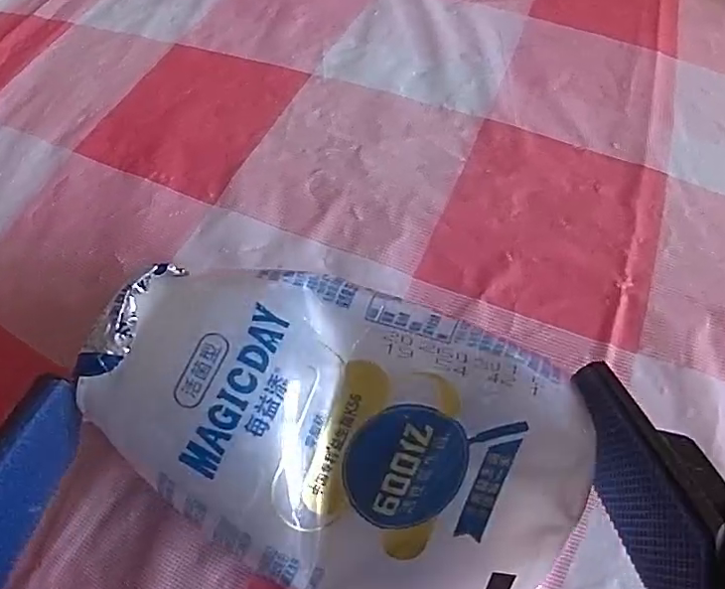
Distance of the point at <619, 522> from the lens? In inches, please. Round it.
4 in or so.
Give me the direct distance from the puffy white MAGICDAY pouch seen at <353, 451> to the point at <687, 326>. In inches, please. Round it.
Best guess: 3 in.
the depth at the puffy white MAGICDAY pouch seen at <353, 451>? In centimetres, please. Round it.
Somewhere near 10 cm.
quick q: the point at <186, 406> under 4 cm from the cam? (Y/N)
N
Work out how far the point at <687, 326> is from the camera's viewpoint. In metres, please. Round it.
It's about 0.13 m away.
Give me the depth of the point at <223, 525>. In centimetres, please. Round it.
That's 10 cm.
